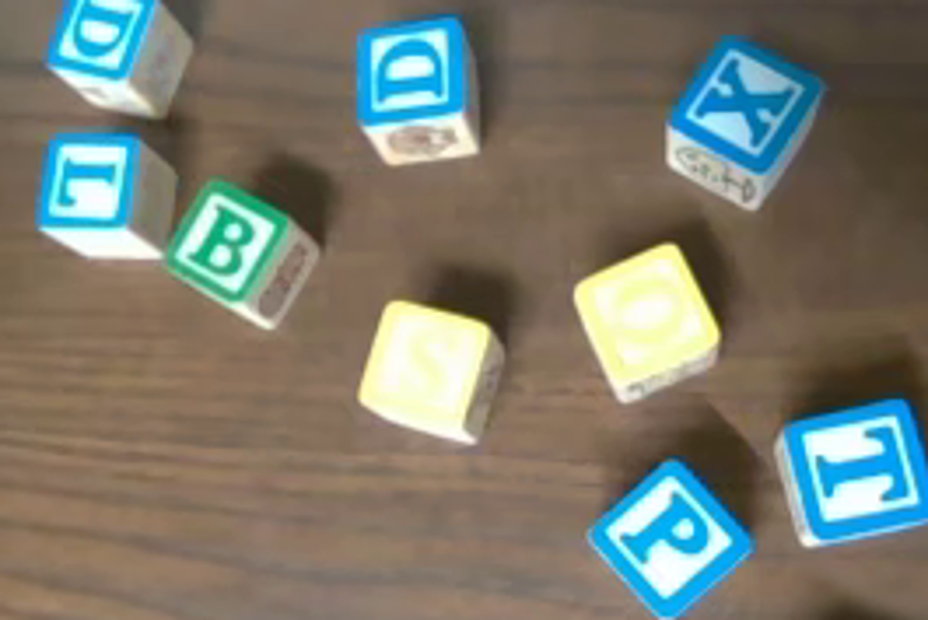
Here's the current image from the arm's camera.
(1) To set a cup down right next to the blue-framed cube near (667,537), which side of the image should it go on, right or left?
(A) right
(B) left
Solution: A
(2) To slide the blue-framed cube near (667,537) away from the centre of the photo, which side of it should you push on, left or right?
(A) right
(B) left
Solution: B
